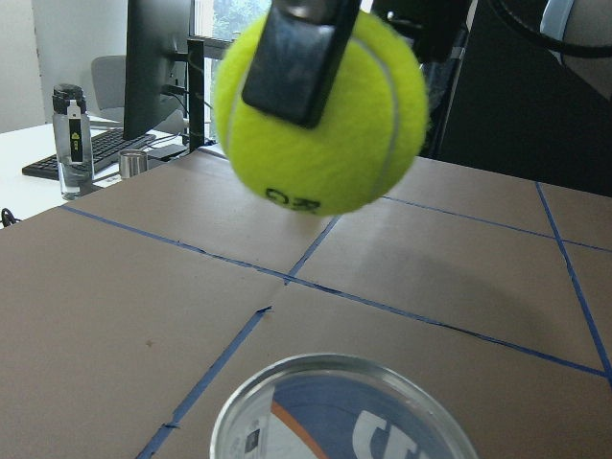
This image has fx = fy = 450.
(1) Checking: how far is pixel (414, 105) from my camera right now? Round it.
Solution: 13 cm
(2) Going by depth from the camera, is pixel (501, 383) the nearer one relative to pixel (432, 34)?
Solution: No
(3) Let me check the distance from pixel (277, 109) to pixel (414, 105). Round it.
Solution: 4 cm
